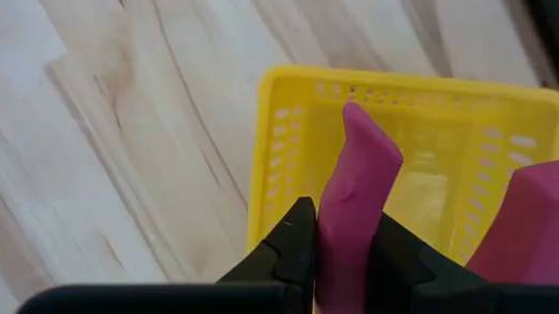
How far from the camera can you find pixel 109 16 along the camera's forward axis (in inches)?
7.94

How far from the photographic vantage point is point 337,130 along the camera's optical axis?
181mm

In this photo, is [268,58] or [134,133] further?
[134,133]

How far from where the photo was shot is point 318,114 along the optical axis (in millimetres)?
180

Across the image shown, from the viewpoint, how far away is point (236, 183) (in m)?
0.203

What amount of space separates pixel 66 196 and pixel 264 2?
0.171m

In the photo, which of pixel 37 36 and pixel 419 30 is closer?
pixel 419 30

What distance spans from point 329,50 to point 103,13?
130 millimetres

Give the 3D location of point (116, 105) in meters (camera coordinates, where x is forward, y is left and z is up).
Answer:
(0.210, 0.095, 0.030)

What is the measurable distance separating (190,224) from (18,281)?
13.3cm

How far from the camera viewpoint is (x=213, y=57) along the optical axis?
19.4 centimetres

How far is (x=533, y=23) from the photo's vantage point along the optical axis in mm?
159

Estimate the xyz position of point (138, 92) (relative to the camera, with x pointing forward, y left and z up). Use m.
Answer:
(0.206, 0.081, 0.037)

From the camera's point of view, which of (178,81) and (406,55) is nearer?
(406,55)

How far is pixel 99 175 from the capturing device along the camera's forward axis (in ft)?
0.722

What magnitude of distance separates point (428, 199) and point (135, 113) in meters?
0.172

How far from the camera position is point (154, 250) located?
22.1cm

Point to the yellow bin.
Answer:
[408, 147]
